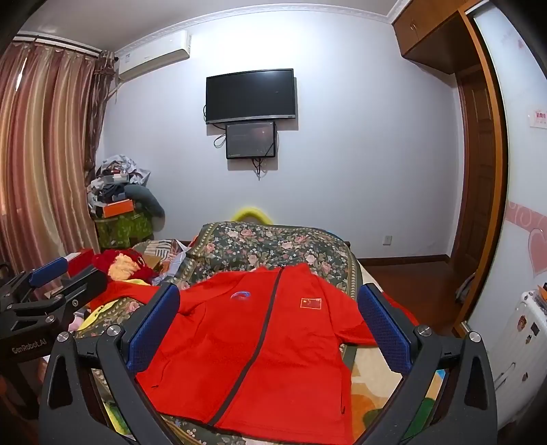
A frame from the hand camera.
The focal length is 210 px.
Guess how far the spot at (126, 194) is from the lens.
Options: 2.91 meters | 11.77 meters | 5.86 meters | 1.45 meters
1.45 meters
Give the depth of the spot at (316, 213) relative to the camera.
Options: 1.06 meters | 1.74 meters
1.74 meters
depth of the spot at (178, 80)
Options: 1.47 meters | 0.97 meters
1.47 meters
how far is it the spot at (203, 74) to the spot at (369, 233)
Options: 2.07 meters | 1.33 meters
2.07 meters
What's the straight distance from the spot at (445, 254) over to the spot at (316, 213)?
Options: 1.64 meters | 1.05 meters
1.64 meters
